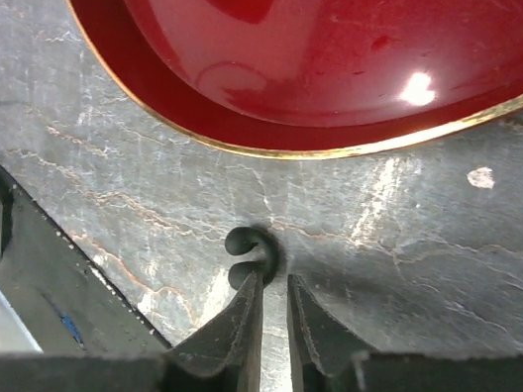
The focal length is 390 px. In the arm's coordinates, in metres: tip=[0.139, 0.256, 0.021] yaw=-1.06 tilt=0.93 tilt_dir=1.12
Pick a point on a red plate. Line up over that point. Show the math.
Red plate: pixel (276, 74)
Spot straight below the gripper: (291, 277)
Offset right in the picture: about -0.002 m
Offset up in the picture: about 0.078 m
Picture right, in the arm's axes = (cos(yaw), sin(yaw)) = (cos(-1.06), sin(-1.06)) = (0.489, -0.872)
Picture up, in the arm's axes = (-sin(yaw), cos(yaw)) = (0.872, 0.489)
Move = offset right * picture right + offset up * picture up = -0.002 * (0.489, -0.872) + 0.078 * (0.872, 0.489) = (0.067, 0.040) m
Goal = tip + move = (0.139, 0.256) + (0.067, 0.040) = (0.206, 0.296) m
Length of the move = sqrt(0.067^2 + 0.040^2) = 0.078 m
Lined up before the move (within 0.02 m)? 0.078 >= 0.02, so no
